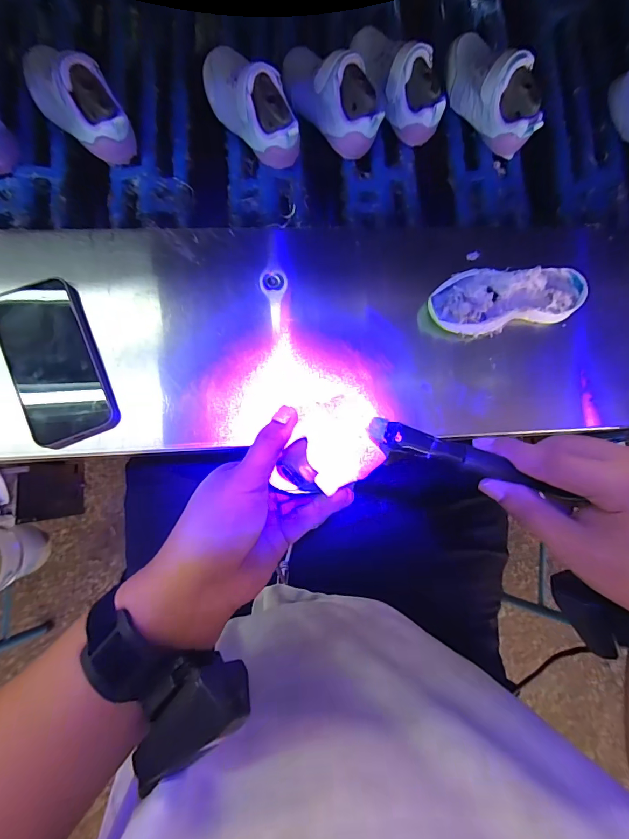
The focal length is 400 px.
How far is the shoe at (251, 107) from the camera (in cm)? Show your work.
Edges: (227, 46), (275, 169)
Real size across the line of sight ≈ 15.1 cm
Apparent size = sqrt((275 - 227)^2 + (169 - 46)^2) = 132 px
Distance = focal length * real size / apparent size = 400 * 15.1 / 132 = 45.8 cm
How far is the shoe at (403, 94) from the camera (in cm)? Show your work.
Edges: (365, 26), (425, 143)
Real size across the line of sight ≈ 15.9 cm
Apparent size = sqrt((425 - 365)^2 + (143 - 26)^2) = 131 px
Distance = focal length * real size / apparent size = 400 * 15.9 / 131 = 48.5 cm
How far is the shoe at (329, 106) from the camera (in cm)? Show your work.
Edges: (307, 48), (354, 160)
Real size across the line of sight ≈ 14.2 cm
Apparent size = sqrt((354 - 307)^2 + (160 - 48)^2) = 121 px
Distance = focal length * real size / apparent size = 400 * 14.2 / 121 = 46.9 cm
